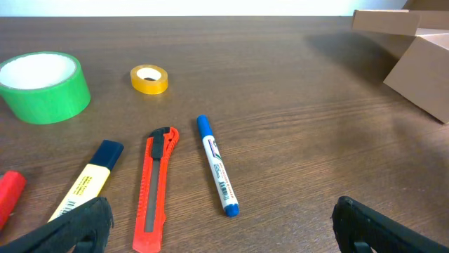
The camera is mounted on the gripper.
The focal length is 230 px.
Question: From the camera's view, is the claim 'the green tape roll at (44, 90) is not left of the yellow tape roll at (149, 76)' mistaken?
Answer: Yes

Question: If crop_x is updated from the green tape roll at (44, 90)'s center x to the yellow tape roll at (149, 76)'s center x, does the crop move toward the right or left?
Answer: Right

